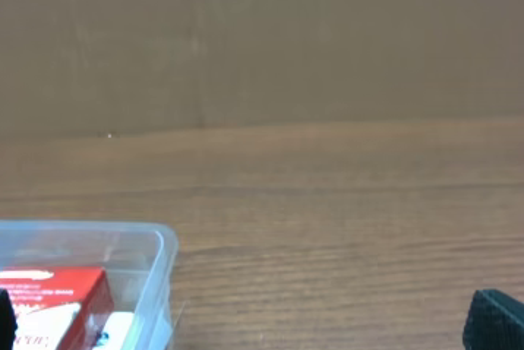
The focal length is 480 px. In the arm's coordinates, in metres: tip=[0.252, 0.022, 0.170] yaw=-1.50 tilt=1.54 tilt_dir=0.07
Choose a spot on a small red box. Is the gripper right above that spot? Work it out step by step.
Small red box: at (59, 296)
Where the gripper would land: below the picture
Error right in the picture: about -0.109 m
Error up in the picture: about 0.131 m
Picture right, in the arm's axes = (cos(yaw), sin(yaw)) = (cos(-1.50), sin(-1.50)) = (0.071, -0.997)
Picture up, in the arm's axes = (-sin(yaw), cos(yaw)) = (0.997, 0.071)
Move = error right * picture right + error up * picture up = -0.109 * (0.071, -0.997) + 0.131 * (0.997, 0.071) = (0.123, 0.118) m
New position = tip + move = (0.252, 0.022) + (0.123, 0.118) = (0.375, 0.140) m
Distance to move = sqrt(0.123^2 + 0.118^2) = 0.170 m
Lined up (within 0.02 m)? 0.170 >= 0.02, so no
